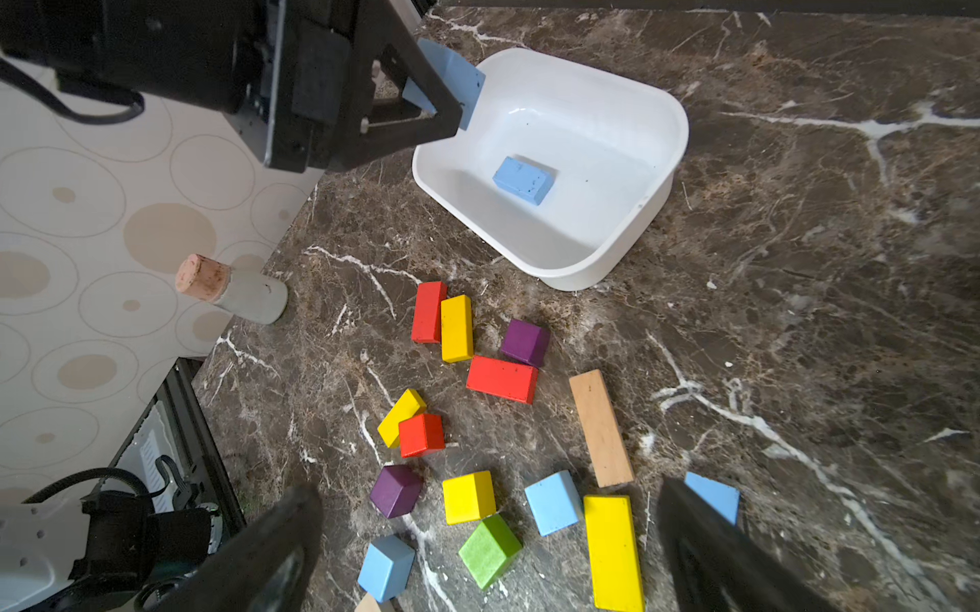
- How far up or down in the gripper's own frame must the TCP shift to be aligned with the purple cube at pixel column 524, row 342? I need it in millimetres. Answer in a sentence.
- The gripper's vertical error to the purple cube at pixel column 524, row 342, expressed in its own frame, is 67 millimetres down.
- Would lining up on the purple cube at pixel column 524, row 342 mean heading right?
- Yes
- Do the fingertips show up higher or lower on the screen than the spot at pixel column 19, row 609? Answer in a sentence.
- The fingertips are higher in the shot.
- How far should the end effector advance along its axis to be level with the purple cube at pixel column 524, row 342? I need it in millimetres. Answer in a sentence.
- The approach depth from the fingertips to the purple cube at pixel column 524, row 342 is about 180 millimetres.
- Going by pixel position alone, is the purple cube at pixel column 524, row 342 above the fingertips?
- Yes.
